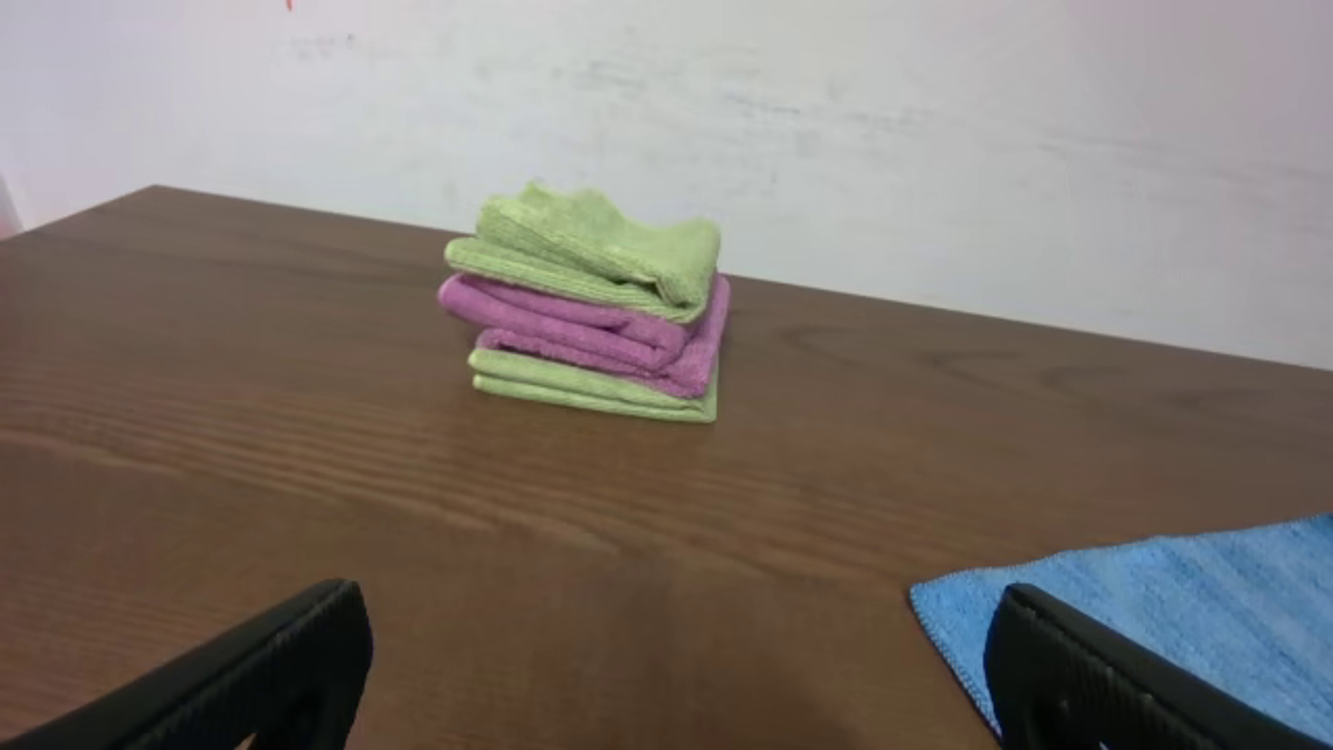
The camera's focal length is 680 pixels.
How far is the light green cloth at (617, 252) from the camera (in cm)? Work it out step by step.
Actual span: about 14.2 cm
Edges: (480, 221), (712, 274)
Apparent span = sqrt((712 - 480)^2 + (274 - 221)^2) = 238 px
Distance = focal length * actual span / apparent span = 680 * 14.2 / 238 = 40.6 cm
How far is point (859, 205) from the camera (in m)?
0.62
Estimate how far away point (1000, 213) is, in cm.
60.4
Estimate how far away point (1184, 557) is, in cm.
36.7
